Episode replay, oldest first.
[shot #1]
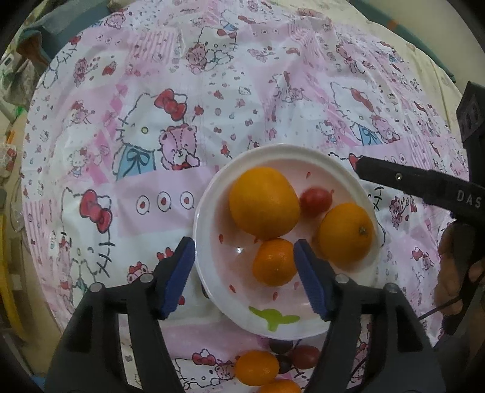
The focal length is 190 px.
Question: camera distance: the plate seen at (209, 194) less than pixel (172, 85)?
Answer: yep

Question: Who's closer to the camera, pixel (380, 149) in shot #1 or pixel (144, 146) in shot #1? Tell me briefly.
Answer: That's pixel (144, 146) in shot #1.

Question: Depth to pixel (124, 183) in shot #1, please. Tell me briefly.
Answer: It's 0.164 m away.

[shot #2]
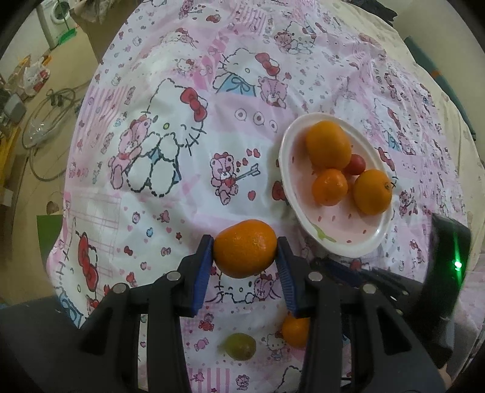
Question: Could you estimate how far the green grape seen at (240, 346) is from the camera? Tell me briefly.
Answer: Close to 0.130 m.

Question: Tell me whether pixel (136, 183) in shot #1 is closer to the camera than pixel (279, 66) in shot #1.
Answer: yep

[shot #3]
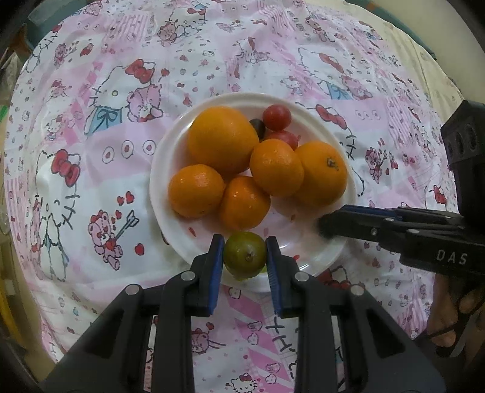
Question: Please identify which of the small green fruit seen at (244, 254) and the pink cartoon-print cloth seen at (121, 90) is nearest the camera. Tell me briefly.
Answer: It's the small green fruit.

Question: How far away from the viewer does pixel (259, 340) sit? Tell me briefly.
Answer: That's 0.137 m.

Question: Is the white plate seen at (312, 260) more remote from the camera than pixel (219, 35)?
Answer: nope

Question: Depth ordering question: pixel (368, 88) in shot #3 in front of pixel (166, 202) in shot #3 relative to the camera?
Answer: nope

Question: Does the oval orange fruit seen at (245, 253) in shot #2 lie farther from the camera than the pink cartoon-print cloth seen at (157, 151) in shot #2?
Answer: nope

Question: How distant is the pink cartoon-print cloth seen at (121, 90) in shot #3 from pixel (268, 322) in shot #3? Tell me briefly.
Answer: It comes to 0.304 m.

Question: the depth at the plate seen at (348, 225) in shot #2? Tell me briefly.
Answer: Maybe 0.219 m.

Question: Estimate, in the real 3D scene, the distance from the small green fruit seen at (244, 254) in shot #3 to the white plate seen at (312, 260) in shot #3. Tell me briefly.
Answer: About 0.079 m, straight-line.

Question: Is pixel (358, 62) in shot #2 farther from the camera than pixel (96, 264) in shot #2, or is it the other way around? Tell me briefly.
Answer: It's pixel (358, 62) in shot #2.

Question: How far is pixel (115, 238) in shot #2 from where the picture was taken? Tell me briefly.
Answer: About 0.138 m.

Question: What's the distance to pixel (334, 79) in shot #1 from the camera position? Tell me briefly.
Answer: About 0.274 m.

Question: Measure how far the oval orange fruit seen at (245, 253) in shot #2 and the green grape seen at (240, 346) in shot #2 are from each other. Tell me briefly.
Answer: Close to 0.112 m.

